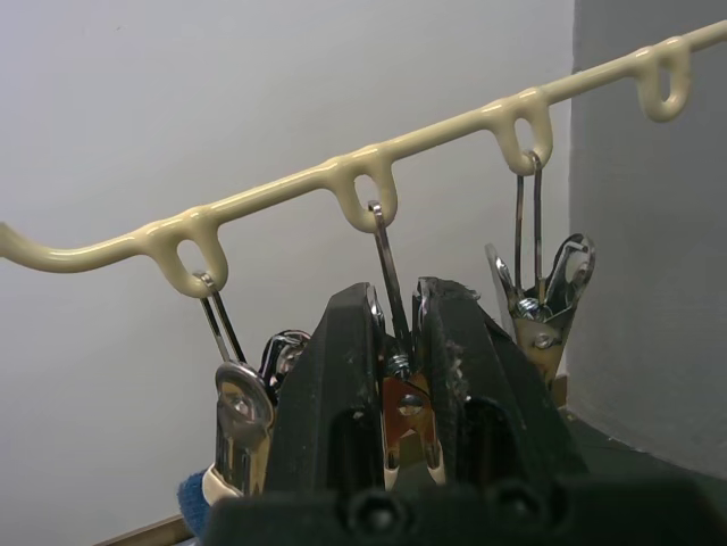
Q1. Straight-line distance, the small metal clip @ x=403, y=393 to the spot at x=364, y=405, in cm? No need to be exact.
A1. 3

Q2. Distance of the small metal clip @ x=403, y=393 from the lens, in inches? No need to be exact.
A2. 4

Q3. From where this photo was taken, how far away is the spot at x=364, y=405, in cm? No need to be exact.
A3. 7

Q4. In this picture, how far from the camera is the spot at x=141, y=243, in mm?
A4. 115

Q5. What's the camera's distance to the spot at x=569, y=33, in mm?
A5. 805

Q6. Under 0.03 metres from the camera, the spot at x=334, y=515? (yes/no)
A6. no

